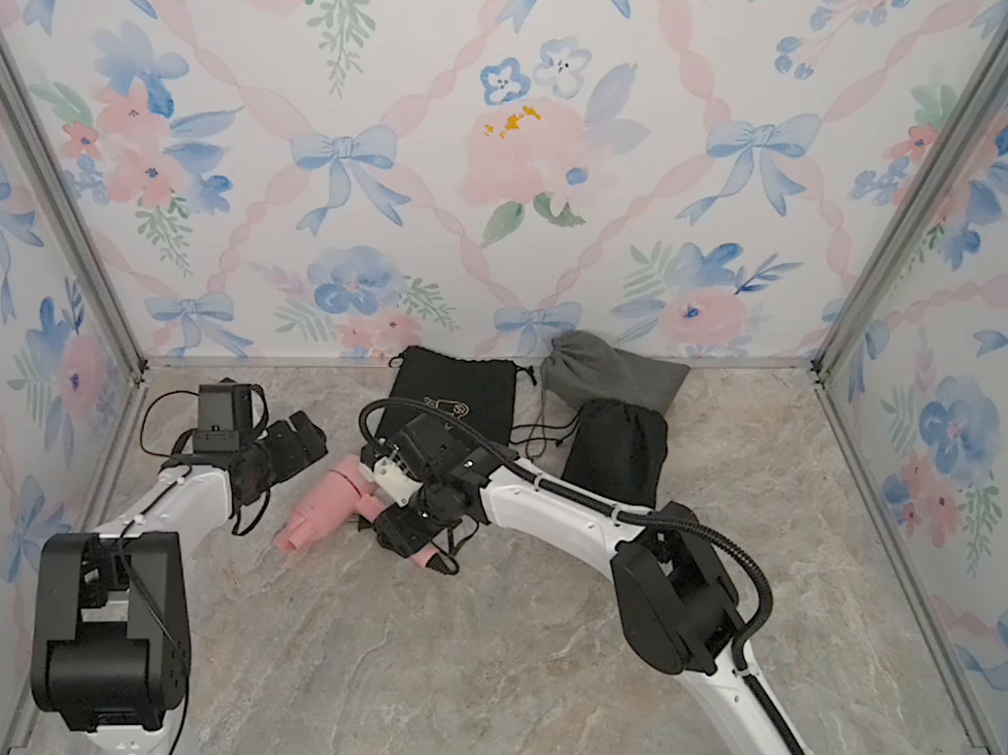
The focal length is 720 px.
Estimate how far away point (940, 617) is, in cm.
99.7
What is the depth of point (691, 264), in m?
1.117
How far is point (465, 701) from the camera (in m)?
0.873
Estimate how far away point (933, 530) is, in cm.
101.1
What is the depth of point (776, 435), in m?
1.132
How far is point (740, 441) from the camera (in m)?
1.124
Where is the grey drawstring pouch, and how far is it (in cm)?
(580, 367), 112.7 cm
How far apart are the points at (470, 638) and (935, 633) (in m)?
0.636
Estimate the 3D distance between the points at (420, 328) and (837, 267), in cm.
65.8
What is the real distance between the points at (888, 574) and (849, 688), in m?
0.198
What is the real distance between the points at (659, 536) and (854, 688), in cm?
44.0
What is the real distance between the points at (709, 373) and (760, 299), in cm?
14.1
